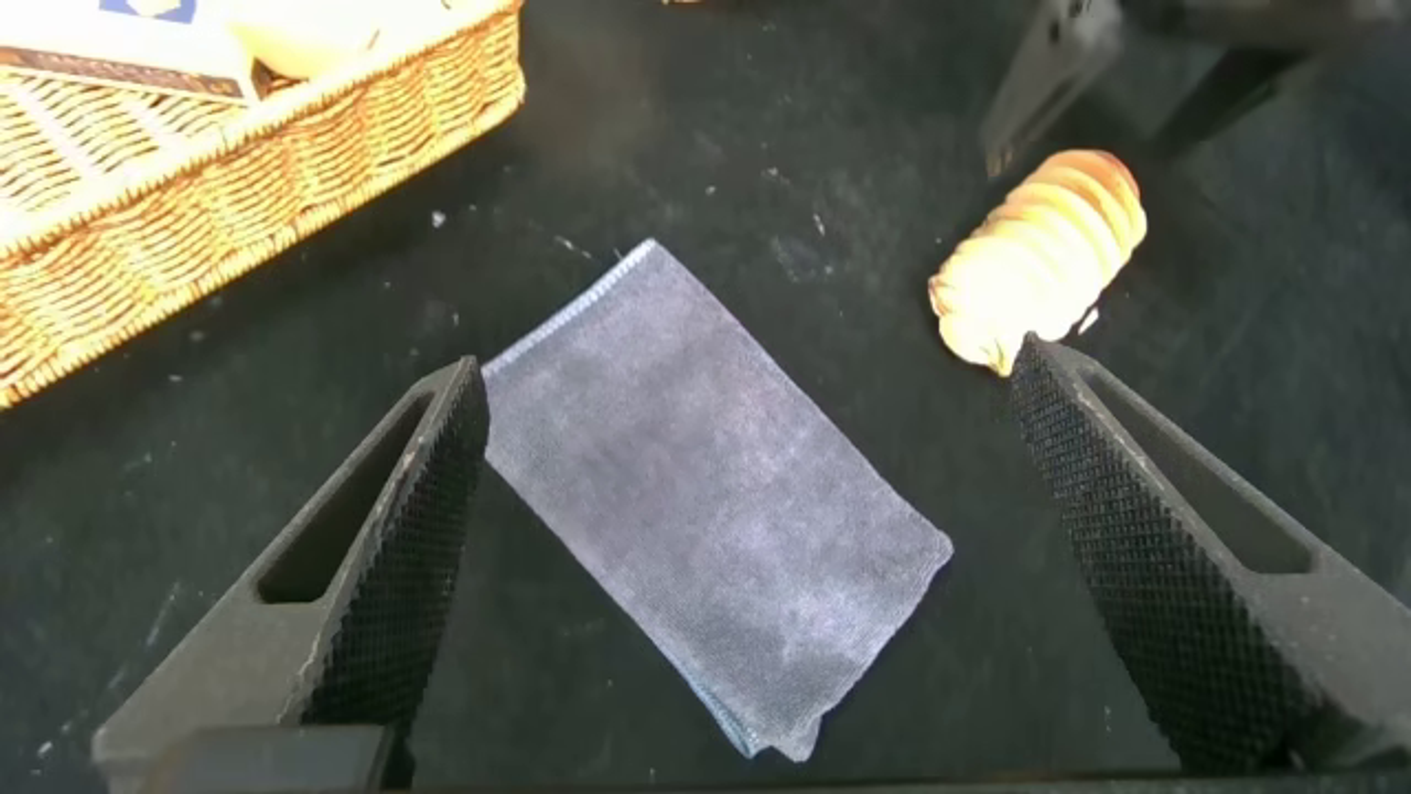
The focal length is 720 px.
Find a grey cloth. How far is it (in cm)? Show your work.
Position in the image: (713, 499)
Endpoints: (540, 329), (866, 668)
Apparent size = sqrt((866 - 540)**2 + (668 - 329)**2) = 470 px
Actual size ~ 17.8 cm
Distance = focal length * actual size / apparent size = 720 * 17.8 / 470 = 27.3 cm
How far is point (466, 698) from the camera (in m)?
0.240
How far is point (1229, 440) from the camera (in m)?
0.350
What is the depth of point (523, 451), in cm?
26.8
